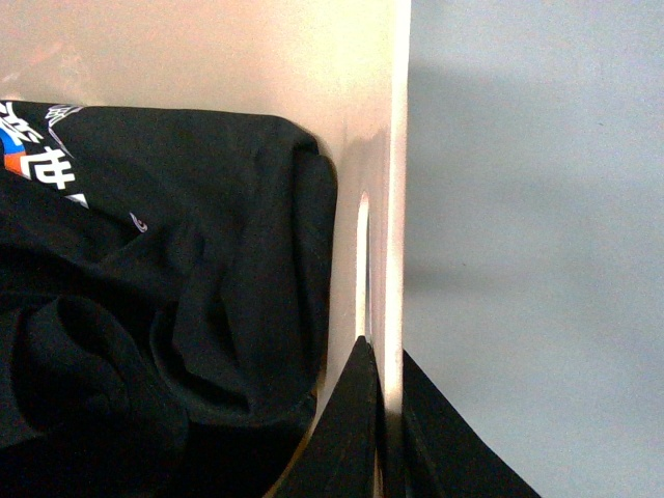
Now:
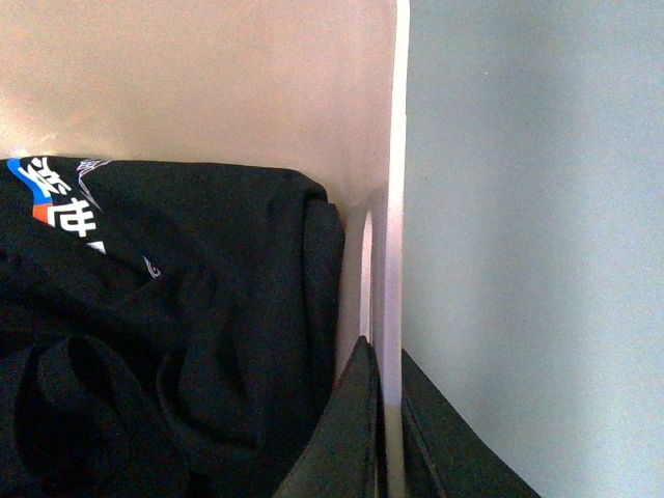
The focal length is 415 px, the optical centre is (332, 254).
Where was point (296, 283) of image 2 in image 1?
moved
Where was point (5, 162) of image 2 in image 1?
out of view
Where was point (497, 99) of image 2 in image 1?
[526, 131]
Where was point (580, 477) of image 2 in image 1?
out of view
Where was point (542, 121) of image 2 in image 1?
[581, 163]
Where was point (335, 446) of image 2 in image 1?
on the gripper
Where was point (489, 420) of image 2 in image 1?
out of view
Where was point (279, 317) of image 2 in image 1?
moved
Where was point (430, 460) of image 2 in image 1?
on the gripper
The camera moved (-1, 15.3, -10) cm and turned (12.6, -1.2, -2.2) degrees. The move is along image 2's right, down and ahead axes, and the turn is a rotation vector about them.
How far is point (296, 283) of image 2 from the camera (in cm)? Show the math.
In image 1: it moved, so can't triangulate
Estimated depth ≈ 20.9 cm
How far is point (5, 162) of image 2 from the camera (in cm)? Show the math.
In image 1: out of view, so can't triangulate
Estimated depth ≈ 27.2 cm
